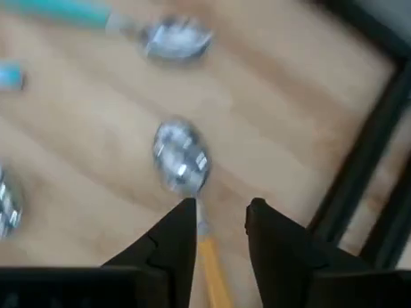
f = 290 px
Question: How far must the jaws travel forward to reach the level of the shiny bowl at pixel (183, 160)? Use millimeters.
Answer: 123

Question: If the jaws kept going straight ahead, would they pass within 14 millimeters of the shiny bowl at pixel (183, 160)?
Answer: no

